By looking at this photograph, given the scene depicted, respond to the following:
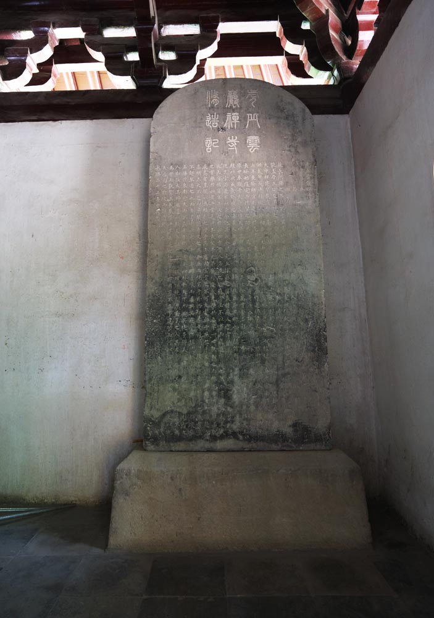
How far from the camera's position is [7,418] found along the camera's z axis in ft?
7.84

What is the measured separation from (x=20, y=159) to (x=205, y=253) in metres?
1.53

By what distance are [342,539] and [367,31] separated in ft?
10.1

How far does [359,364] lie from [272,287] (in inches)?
29.6

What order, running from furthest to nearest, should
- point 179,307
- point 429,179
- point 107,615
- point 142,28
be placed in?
point 142,28, point 179,307, point 429,179, point 107,615

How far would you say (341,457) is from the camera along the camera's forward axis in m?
1.95

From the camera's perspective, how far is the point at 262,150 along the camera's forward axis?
240 centimetres

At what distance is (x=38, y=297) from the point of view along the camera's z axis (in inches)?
99.0

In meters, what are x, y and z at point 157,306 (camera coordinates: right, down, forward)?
(-0.33, -0.01, 2.23)

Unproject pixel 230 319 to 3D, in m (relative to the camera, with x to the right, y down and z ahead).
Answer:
(0.08, 0.06, 2.20)

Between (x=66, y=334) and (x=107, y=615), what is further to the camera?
(x=66, y=334)

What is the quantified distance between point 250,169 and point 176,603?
2.15 m

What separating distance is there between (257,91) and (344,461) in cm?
221

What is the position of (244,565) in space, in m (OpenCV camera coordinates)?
(0.12, 1.07, 1.65)

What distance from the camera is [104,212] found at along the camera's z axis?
2617 millimetres

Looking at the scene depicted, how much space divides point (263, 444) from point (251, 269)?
3.11 feet

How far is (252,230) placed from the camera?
7.51ft

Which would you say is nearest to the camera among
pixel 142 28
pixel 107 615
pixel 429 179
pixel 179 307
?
pixel 107 615

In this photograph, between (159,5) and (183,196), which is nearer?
(183,196)

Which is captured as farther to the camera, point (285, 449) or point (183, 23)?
point (183, 23)

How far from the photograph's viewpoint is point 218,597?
1.43m

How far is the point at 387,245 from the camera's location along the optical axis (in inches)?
86.1

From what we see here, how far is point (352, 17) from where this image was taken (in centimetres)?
275
